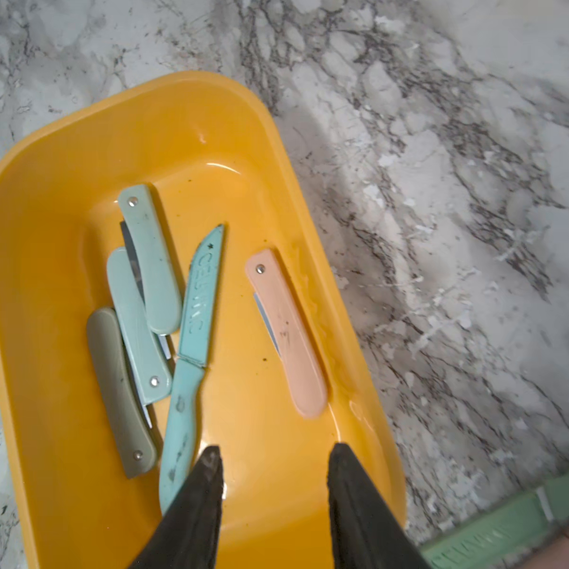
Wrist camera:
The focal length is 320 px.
left/right + up/down from the gripper's centerline to the shallow yellow-orange plastic storage box located at column 184, row 135
Reply in plain English.
The offset is 2.1in left and 3.0in up.

Compute the distance along the gripper's forward axis from the finger tips to the shallow yellow-orange plastic storage box located at column 184, row 135. Reply in plain English.
That'd be 6.2in.

I need to line up with the blue ceramic knife located at column 178, row 453. How far sideways? Reply in plain English.
It's 2.1in left.

Give the along-axis distance from the fingertip plane to the blue ceramic knife located at column 178, row 453. Reply in plain English.
About 2.5in along the axis.

